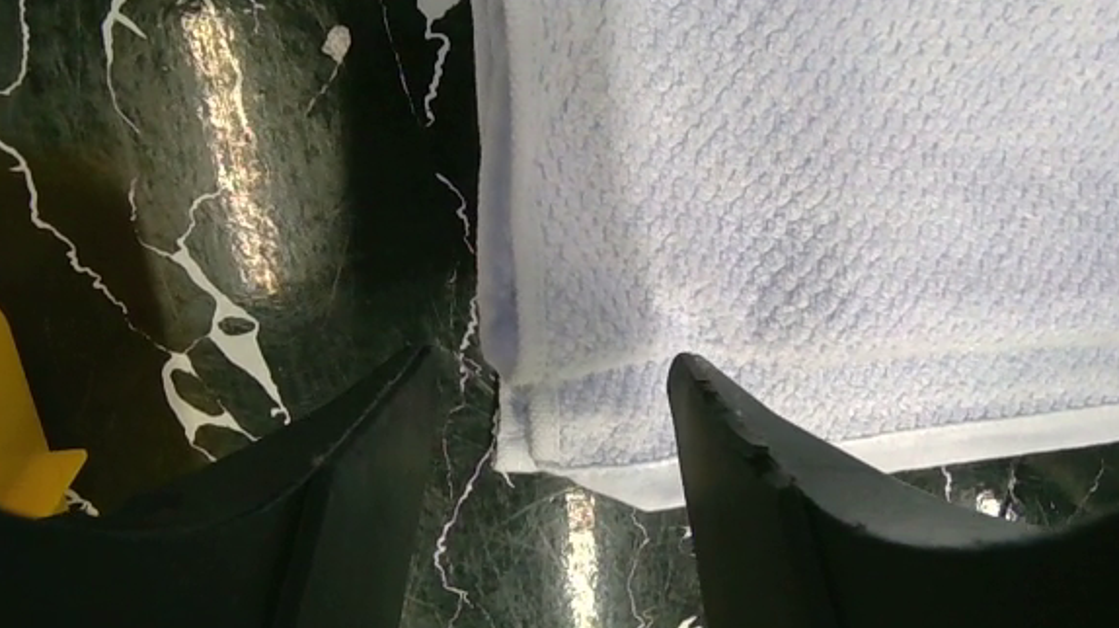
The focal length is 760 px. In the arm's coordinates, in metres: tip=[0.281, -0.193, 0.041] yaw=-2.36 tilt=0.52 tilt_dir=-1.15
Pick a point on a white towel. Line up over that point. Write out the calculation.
White towel: pixel (835, 131)
Spot straight below the gripper: (550, 366)
Error right in the picture ≈ 0.059 m
Error up in the picture ≈ 0.045 m
Picture right, in the arm's axes = (cos(yaw), sin(yaw)) = (cos(-2.36), sin(-2.36)) = (-0.710, -0.704)
Picture up, in the arm's axes = (-sin(yaw), cos(yaw)) = (0.704, -0.710)
Move = error right * picture right + error up * picture up = 0.059 * (-0.710, -0.704) + 0.045 * (0.704, -0.710) = (-0.010, -0.073) m
New position = tip + move = (0.281, -0.193) + (-0.010, -0.073) = (0.271, -0.266) m
Length of the move = sqrt((-0.010)^2 + (-0.073)^2) = 0.074 m
Lined up before moving (within 0.02 m)? 0.074 >= 0.02, so no
